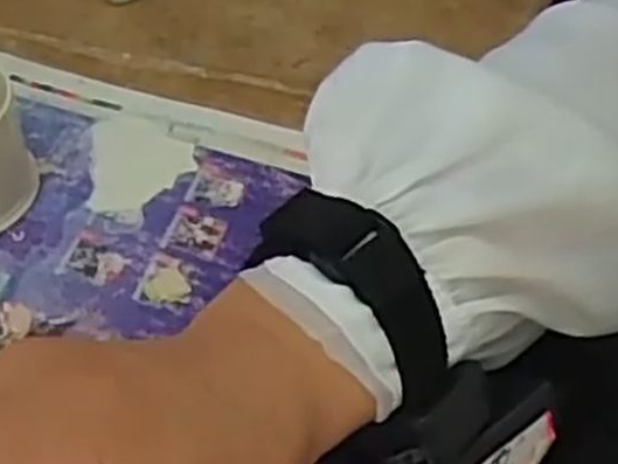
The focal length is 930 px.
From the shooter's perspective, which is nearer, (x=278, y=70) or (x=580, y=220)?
(x=580, y=220)

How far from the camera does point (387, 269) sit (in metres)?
0.265

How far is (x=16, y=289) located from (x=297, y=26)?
182 mm

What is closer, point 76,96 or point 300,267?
point 300,267

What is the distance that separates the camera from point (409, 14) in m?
0.439

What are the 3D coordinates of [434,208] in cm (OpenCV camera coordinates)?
(3.7, -0.7, 28.0)

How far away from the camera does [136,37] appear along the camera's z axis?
1.383 feet

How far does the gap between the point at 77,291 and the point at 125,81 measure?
11.2 centimetres

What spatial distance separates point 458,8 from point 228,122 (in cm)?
13.2

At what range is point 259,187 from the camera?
1.205ft

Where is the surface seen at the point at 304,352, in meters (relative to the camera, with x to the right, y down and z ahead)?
(-0.002, 0.031, 0.247)

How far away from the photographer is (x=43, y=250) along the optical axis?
34.3 centimetres

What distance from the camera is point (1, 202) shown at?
343 mm

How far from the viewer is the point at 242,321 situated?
25.5 cm

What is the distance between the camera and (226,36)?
0.425 m

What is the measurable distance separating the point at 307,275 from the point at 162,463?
0.081 meters

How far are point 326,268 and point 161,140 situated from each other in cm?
14.1

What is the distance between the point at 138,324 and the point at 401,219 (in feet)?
0.345

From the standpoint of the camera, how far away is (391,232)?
0.897ft

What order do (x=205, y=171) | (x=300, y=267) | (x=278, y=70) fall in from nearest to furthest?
(x=300, y=267) → (x=205, y=171) → (x=278, y=70)

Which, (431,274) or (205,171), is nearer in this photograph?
(431,274)

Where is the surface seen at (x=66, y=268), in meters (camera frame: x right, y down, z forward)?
(-0.089, 0.013, 0.339)

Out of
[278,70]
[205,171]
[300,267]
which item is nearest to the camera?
[300,267]
